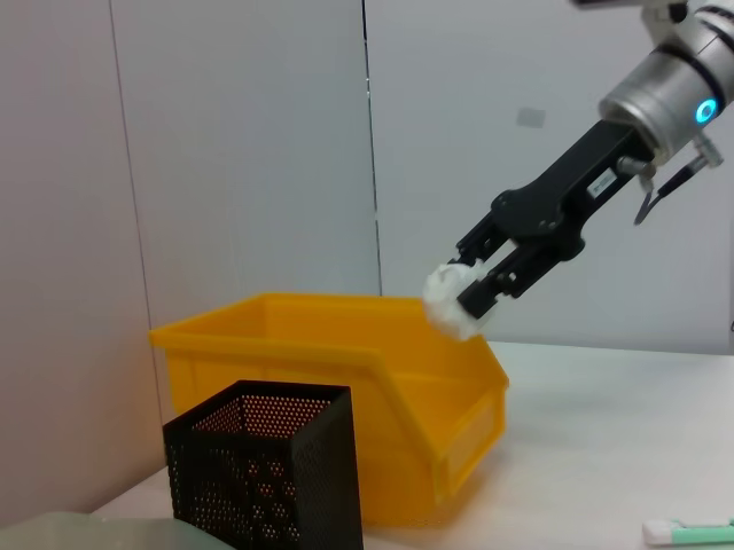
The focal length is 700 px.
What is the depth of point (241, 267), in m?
0.65
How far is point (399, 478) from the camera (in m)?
0.42
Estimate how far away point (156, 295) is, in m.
0.56
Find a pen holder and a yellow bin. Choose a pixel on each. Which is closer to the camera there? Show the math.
Pen holder: at (260, 457), depth ≈ 32.1 cm
Yellow bin: at (427, 390), depth ≈ 53.7 cm
Comparison: 32.1 < 53.7
Answer: pen holder
